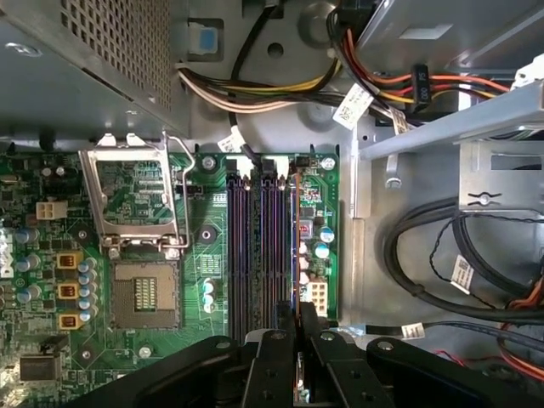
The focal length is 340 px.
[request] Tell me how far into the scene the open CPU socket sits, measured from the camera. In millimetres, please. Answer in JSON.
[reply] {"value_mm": 204}
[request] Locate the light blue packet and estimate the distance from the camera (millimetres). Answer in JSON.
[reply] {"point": null, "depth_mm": null}
